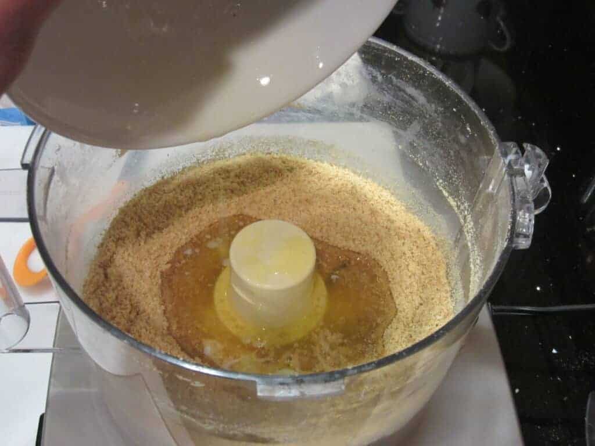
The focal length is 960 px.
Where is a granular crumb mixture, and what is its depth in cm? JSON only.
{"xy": [267, 196], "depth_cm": 45.6}
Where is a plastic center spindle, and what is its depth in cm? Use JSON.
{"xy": [271, 273], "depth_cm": 39.0}
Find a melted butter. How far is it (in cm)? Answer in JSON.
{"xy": [261, 356], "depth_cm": 39.7}
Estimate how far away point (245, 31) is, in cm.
33.7
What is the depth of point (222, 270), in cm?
42.7
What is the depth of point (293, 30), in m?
0.337
